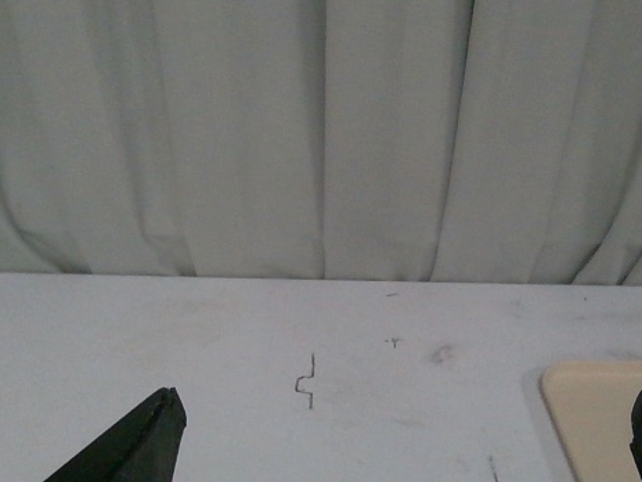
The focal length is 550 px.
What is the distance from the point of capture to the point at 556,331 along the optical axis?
0.535m

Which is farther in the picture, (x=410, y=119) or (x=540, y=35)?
(x=410, y=119)

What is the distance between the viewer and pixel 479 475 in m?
0.384

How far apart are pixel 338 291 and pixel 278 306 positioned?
2.71 inches

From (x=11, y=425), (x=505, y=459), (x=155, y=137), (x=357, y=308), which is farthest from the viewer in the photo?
(x=357, y=308)

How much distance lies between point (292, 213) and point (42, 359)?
270 mm

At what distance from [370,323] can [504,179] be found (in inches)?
7.53

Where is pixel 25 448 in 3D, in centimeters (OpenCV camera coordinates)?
(-22.3, 15.7, 41.5)

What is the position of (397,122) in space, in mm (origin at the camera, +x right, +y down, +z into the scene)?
(70, -106, 502)

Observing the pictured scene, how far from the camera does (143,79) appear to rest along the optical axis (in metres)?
0.506

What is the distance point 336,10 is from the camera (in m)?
0.454

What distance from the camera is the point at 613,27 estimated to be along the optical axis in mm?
459

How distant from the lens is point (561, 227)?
56.5 cm

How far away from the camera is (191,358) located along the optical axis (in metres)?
0.508

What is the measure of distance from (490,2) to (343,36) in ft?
0.392

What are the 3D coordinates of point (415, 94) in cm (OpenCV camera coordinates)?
(8.3, -12.7, 48.7)

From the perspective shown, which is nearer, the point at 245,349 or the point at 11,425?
the point at 11,425

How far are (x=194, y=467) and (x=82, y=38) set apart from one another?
359 millimetres

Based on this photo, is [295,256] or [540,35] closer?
[540,35]

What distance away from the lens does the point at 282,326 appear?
0.550 meters

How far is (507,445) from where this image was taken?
409 mm

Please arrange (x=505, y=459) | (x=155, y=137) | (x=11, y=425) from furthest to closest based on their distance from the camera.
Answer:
(x=155, y=137), (x=11, y=425), (x=505, y=459)

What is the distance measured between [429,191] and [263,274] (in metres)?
0.207
